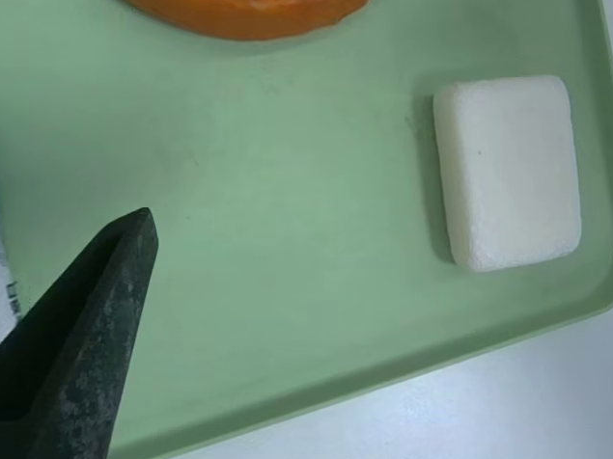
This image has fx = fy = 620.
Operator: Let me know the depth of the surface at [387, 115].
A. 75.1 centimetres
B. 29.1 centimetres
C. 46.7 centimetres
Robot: B. 29.1 centimetres
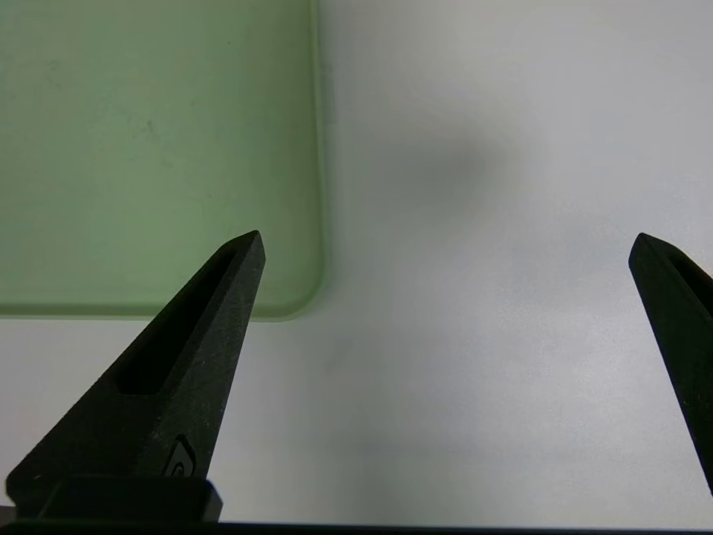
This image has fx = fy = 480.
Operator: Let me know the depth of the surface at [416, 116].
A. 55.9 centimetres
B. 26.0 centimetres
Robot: B. 26.0 centimetres
